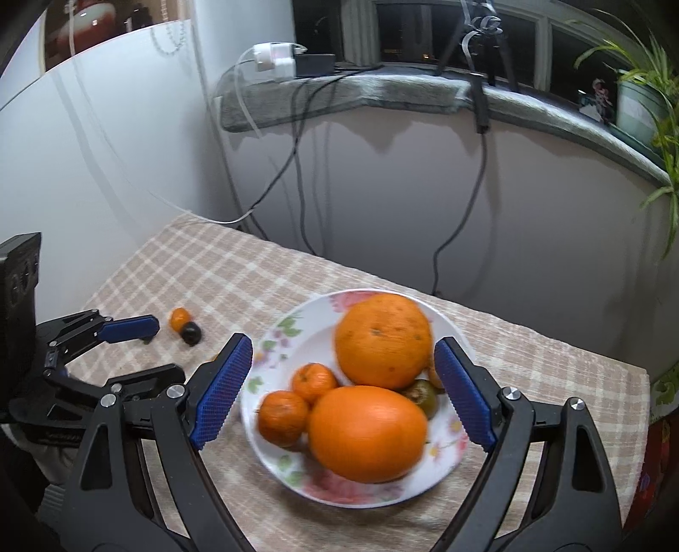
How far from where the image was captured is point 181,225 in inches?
15.86

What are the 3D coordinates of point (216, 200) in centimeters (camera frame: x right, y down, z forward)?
(-28.1, -15.1, 52.5)

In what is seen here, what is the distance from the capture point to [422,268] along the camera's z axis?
1.427 ft

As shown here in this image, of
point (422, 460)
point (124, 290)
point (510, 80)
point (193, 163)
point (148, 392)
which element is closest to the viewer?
point (148, 392)

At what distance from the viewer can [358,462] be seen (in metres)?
0.112

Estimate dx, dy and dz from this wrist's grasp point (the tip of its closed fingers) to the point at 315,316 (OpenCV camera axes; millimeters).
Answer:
(-23, 5, 94)

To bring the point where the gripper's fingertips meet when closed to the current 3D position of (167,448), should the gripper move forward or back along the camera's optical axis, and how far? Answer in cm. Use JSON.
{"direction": "back", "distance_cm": 8.5}

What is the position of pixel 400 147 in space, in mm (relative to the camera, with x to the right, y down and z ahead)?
(79, -160, 314)

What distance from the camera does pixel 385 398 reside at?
0.445ft

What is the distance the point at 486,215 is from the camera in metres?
0.313

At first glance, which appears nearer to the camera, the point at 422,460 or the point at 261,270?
the point at 422,460

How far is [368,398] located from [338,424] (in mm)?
22

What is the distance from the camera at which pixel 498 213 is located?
0.987ft

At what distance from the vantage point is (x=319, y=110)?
32.4 centimetres

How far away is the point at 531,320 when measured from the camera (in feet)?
1.218

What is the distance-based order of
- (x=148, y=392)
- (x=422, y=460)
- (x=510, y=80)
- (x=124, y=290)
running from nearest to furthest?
(x=148, y=392)
(x=422, y=460)
(x=510, y=80)
(x=124, y=290)

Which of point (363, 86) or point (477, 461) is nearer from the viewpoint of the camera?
point (477, 461)

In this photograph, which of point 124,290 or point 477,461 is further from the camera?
point 124,290

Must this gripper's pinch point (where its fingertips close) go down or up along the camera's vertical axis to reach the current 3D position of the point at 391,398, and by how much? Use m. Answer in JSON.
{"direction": "down", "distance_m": 0.039}

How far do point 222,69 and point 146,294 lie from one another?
0.455 m

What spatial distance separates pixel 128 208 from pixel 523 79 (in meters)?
1.218

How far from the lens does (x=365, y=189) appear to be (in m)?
0.391

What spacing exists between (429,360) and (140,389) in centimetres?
19.0

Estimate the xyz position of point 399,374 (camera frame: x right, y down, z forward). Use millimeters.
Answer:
(38, 69, 157)

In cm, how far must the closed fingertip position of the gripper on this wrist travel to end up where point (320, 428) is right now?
5.7

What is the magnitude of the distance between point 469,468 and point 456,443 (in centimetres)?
4.1

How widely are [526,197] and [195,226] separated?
1.649ft
